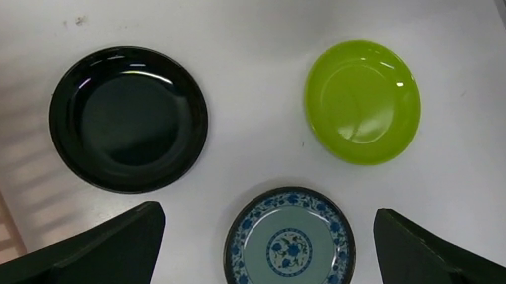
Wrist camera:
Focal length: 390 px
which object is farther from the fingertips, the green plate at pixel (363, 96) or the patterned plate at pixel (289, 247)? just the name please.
green plate
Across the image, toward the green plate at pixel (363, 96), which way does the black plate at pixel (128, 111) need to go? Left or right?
right
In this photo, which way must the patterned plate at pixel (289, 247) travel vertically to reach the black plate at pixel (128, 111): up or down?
up
